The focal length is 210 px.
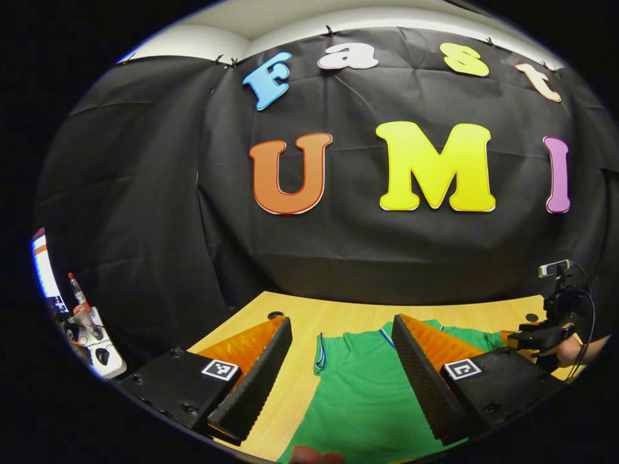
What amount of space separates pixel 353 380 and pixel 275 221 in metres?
0.566

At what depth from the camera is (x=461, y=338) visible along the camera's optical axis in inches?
12.86

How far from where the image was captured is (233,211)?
0.720 m

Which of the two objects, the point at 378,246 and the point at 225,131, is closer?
the point at 378,246

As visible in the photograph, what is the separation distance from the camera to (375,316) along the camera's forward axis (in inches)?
20.37

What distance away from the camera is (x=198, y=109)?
0.657 metres

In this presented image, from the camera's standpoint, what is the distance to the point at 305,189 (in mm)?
627

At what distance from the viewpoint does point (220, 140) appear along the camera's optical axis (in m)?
0.685

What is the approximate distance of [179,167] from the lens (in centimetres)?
65.9

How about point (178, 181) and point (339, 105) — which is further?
point (178, 181)

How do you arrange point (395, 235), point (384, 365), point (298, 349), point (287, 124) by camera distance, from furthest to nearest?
point (287, 124), point (395, 235), point (298, 349), point (384, 365)

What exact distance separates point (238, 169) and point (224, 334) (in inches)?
24.42

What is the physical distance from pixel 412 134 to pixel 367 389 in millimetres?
697

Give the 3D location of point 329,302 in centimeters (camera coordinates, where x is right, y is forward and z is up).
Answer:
(5.8, 63.7, -26.2)

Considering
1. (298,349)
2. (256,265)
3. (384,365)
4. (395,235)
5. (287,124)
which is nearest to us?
(384,365)

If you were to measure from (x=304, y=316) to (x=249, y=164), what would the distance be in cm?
61.9

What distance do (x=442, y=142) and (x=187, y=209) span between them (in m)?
0.896

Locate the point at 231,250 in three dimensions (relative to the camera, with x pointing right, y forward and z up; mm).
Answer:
(-311, 771, -79)

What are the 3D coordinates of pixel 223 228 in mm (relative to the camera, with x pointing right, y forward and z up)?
(-336, 753, 17)

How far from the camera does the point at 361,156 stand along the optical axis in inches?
21.41

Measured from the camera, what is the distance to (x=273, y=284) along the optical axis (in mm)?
749

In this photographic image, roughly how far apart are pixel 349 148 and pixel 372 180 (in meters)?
0.130

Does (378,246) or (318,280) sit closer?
(378,246)
